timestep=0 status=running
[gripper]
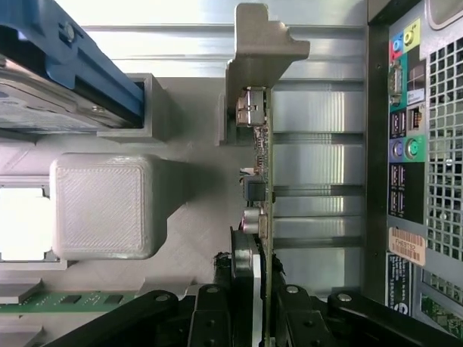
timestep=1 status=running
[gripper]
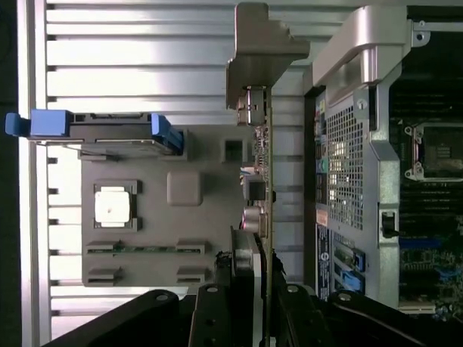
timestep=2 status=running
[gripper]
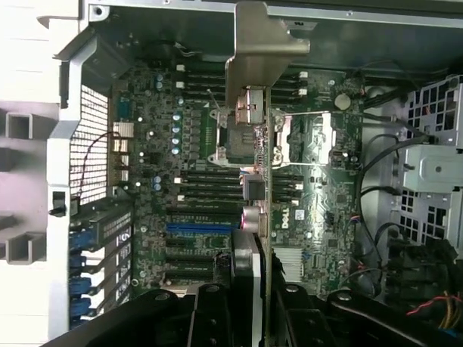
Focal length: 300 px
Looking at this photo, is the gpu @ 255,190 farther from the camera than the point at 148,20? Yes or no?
no
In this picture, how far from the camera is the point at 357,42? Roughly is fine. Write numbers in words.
twenty-eight centimetres
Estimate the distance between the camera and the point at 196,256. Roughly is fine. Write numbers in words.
thirty-eight centimetres
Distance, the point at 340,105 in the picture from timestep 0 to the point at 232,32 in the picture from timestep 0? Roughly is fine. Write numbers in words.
ten centimetres
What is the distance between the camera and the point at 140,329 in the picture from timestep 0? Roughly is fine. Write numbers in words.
nine centimetres
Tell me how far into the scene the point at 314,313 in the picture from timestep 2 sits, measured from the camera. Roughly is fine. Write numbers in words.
nine centimetres
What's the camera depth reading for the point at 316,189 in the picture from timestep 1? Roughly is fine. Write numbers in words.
thirty-seven centimetres
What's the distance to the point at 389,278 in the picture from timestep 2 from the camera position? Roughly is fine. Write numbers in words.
thirty-four centimetres
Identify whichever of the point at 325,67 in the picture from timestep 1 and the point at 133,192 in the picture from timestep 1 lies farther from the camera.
the point at 133,192 in the picture from timestep 1
